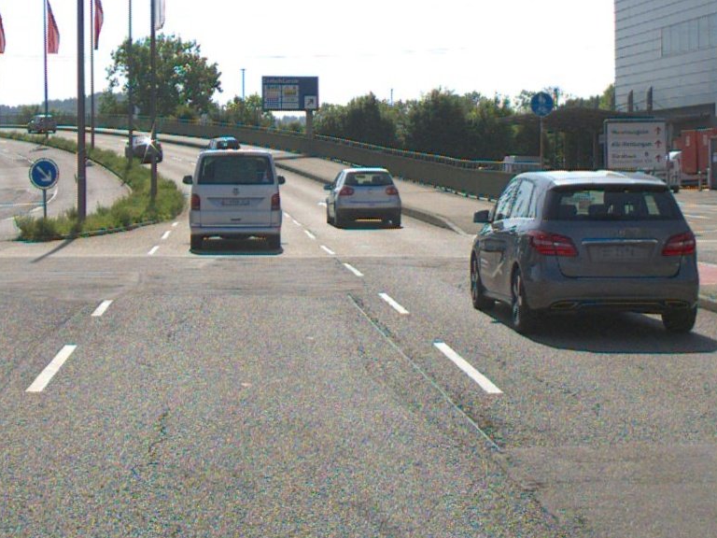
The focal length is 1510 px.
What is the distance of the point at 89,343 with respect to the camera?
43.7ft

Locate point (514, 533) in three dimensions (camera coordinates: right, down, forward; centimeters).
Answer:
(66, 107, 651)

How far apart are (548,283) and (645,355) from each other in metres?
1.85

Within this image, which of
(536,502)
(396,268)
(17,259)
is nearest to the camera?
(536,502)

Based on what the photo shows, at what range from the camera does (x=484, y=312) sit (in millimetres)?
16295

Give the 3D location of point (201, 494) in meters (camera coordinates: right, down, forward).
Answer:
(-0.74, 1.01, 7.12)

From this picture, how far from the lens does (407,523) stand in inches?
260

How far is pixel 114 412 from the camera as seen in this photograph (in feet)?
31.1

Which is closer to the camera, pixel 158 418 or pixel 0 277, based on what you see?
pixel 158 418

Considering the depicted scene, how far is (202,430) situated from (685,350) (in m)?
5.46

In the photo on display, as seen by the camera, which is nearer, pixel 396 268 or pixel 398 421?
pixel 398 421

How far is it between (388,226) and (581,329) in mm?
21454

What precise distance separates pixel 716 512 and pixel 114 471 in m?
2.94

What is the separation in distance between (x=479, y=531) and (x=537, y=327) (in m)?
8.22

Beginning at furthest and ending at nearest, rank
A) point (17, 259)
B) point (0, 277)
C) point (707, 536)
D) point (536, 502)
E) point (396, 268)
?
point (17, 259) > point (396, 268) > point (0, 277) > point (536, 502) > point (707, 536)

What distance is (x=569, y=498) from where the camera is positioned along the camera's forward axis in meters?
7.19

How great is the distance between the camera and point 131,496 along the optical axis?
704 centimetres

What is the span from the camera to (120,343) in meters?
13.4

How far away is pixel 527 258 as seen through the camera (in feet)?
48.5

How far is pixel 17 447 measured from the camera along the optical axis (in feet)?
27.0

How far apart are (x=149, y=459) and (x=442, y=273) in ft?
47.2

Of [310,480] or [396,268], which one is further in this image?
[396,268]

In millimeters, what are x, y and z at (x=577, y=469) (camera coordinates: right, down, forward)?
(1112, 969, 7787)
